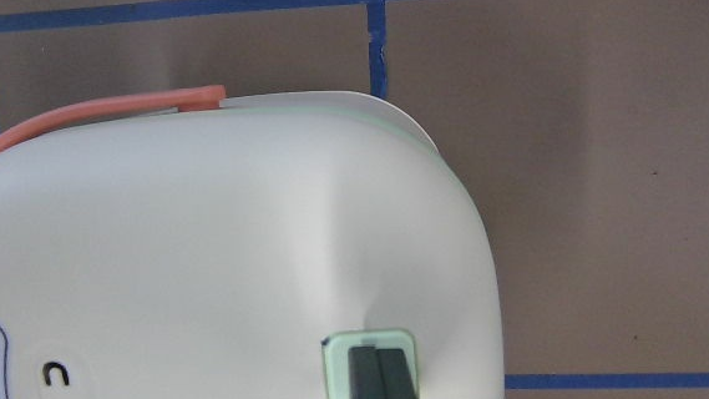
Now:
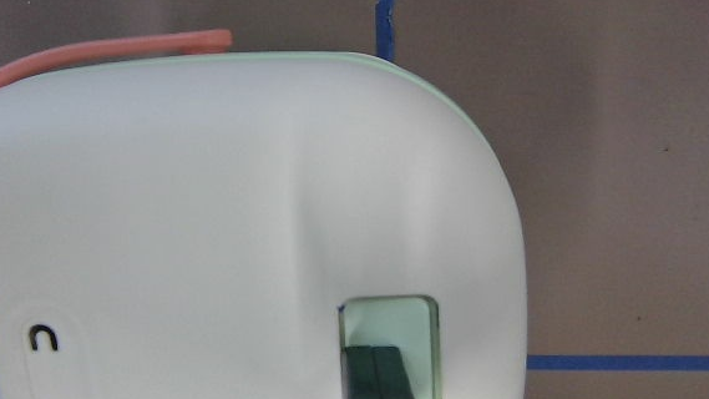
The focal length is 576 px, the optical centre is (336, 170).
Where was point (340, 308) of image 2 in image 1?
[324, 342]
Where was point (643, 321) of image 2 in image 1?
[639, 339]
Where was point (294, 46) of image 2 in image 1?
[292, 84]
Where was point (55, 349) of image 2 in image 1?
[67, 384]
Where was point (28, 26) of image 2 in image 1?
[42, 71]
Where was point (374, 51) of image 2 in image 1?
[368, 88]
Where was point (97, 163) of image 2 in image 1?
[104, 218]
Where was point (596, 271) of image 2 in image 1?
[590, 292]
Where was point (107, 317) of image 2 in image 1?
[116, 356]
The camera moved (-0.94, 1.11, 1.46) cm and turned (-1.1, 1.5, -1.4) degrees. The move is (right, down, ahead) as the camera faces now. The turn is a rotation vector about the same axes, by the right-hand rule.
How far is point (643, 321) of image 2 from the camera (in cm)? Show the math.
In image 1: (639, 339)
Lens distortion: small
With the camera's turn undone = (639, 339) rotated by (1.1, -1.5, 1.4) degrees = (614, 332)
Disparity in x = 614 − 643 = -29 px
Pixels from centre = 614 − 336 = 278 px
Depth = (focal length × move right − pixels from centre × move ahead) / disparity = (576 × (-0.94) − 278 × 1.46) / (-29) = (-541.44 − 405.88) / (-29) = -947.32 / (-29) = 32.7 cm
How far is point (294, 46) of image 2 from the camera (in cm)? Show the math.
In image 1: (292, 84)
Lens distortion: small
With the camera's turn undone = (292, 84) rotated by (1.1, -1.5, 1.4) degrees = (279, 71)
Disparity in y = 71 − 46 = 25 px
Pixels from centre = 71 − 170 = -99 px
Depth = (focal length × move down − pixels from centre × move ahead) / disparity = (576 × 1.11 − (-99) × 1.46) / 25 = (639.36 − (-144.54)) / 25 = 783.9 / 25 = 31.4 cm
